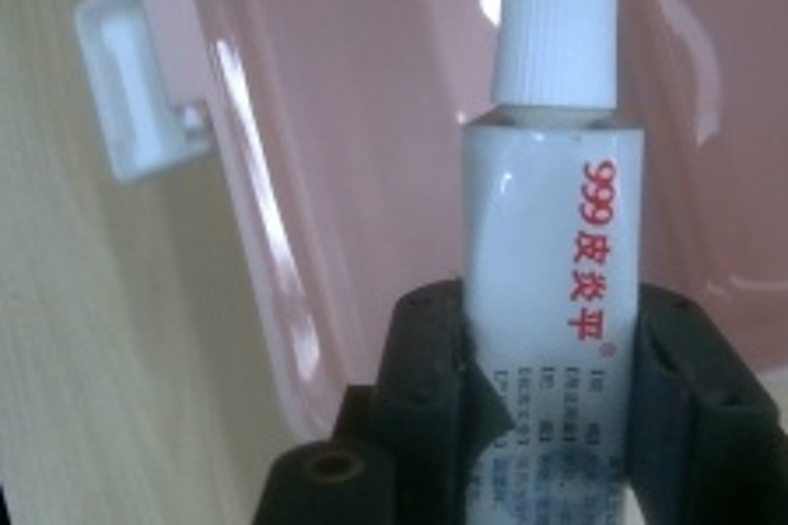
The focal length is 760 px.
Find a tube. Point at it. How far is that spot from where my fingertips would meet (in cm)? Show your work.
Where the fingertips would meet: pixel (527, 349), depth ≈ 11.2 cm
Tube: pixel (544, 239), depth ≈ 8.9 cm
Forward = object depth - fingertip depth = 8.9 - 11.2 = -2.3 cm
Right of the fingertips ≈ 0.0 cm
Down from the fingertips ≈ -1.4 cm
Straight-line distance = √(forward² + right² + down²) = √((-2.3)² + 0.0² + (-1.4)²) = 2.7 cm
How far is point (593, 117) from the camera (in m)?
0.09
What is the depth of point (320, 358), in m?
0.29
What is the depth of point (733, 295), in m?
0.27
